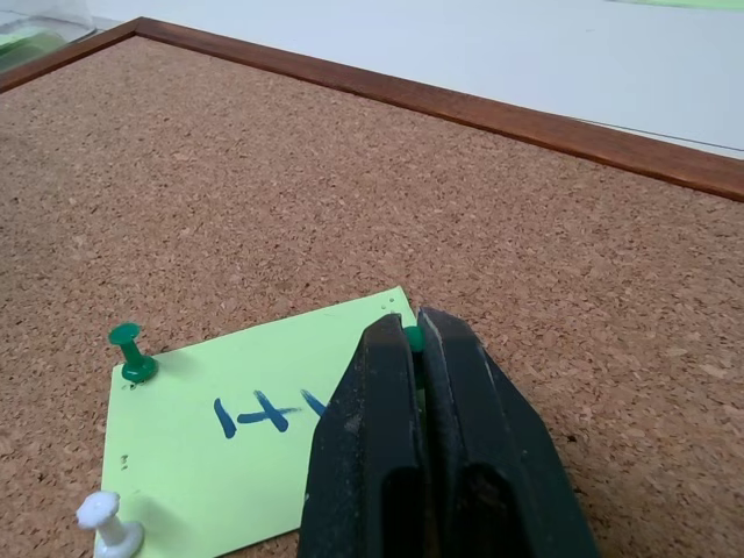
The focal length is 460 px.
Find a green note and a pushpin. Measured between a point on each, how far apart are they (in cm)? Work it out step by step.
Green note: at (207, 441), depth ≈ 9.9 cm
Pushpin: at (141, 366), depth ≈ 10.9 cm
Gap in the image plane ≈ 2.4 cm
Depth gap = 10.9 − 9.9 = 1.0 cm
Distance = √(gap in the image plane² + depth gap²) = √(2.4² + 1.0²) = 2.6 cm
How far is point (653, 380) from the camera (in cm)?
9.8
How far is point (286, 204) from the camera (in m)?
0.150
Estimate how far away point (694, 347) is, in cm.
10.2
